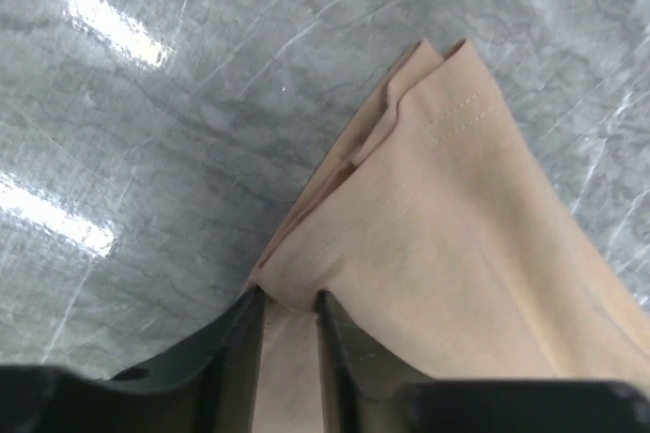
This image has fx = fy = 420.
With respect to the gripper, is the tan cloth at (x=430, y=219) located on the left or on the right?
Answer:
right
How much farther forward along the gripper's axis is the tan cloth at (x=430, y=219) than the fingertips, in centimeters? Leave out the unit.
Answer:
2.5
